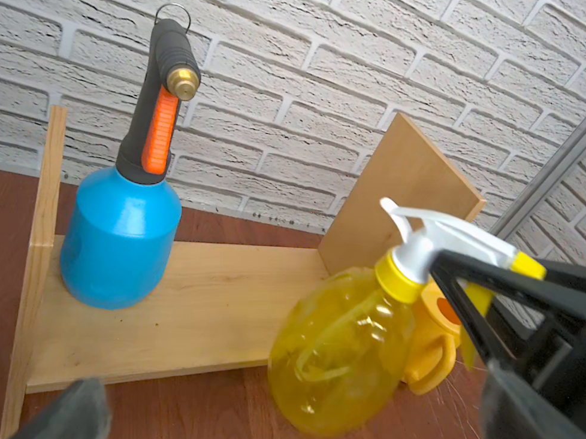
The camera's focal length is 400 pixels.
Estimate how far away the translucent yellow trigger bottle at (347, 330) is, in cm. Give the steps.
Actual size ≈ 16.5 cm
Edge pixels: (272, 392), (476, 227)
Size in pixels = √((476 − 272)² + (392 − 227)²) = 262 px
Distance = focal length × actual size ÷ size in pixels = 400 × 16.5 ÷ 262 = 25.2 cm
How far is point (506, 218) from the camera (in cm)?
89.1
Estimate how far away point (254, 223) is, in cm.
68.4
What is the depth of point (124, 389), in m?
0.406
